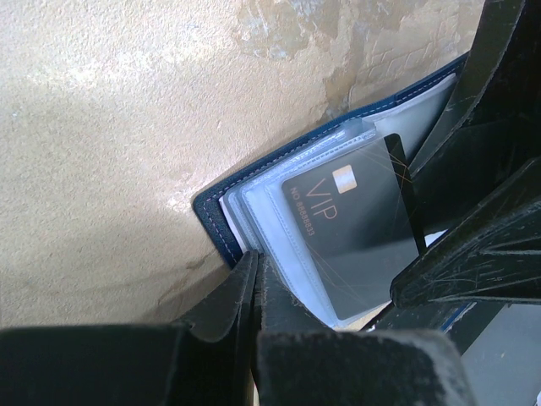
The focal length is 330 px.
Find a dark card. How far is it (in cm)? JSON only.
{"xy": [348, 206], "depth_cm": 14.5}
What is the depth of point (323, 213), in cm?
14.4
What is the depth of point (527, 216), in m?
0.107
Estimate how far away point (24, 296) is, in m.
0.107
